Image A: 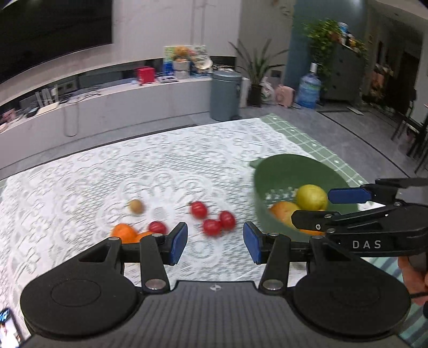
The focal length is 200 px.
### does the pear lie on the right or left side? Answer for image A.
right

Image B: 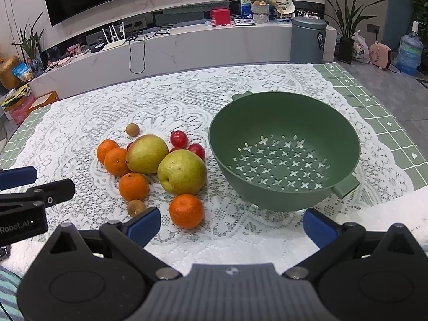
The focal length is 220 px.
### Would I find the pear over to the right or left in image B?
left

